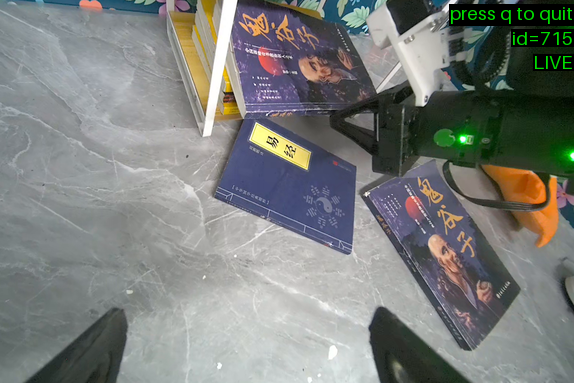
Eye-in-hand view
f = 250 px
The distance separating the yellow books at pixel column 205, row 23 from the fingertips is 33.8 cm.
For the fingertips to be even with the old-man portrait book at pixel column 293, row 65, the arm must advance 28.1 cm.
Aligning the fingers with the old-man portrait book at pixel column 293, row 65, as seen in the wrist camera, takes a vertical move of 6.7 cm up.
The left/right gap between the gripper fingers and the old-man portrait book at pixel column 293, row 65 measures 6.0 cm right.
